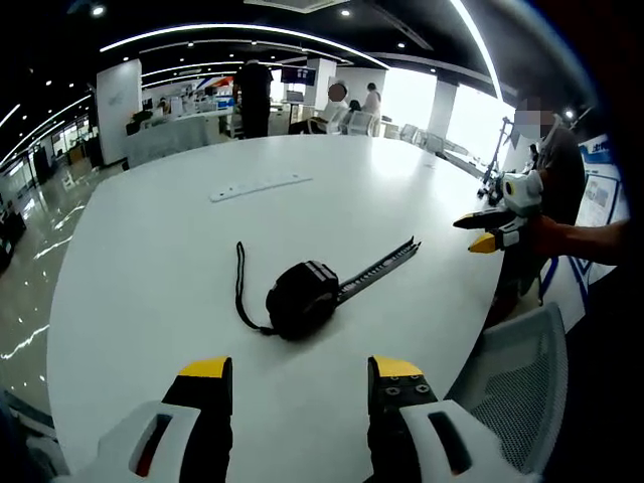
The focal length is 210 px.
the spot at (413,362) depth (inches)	8.9
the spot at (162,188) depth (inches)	20.2
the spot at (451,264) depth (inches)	14.6
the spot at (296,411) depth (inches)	7.2
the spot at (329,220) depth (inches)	17.1
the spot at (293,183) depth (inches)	21.7
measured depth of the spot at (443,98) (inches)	116.8
